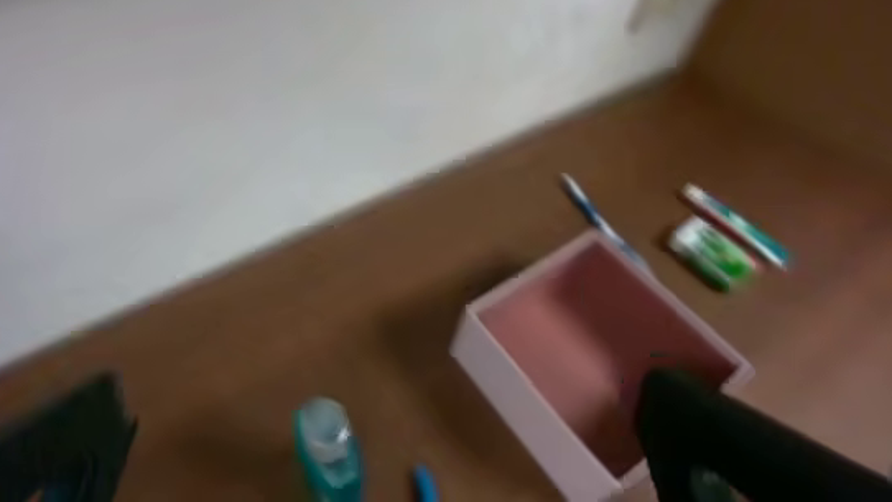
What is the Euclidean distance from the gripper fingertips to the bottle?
28.8 centimetres
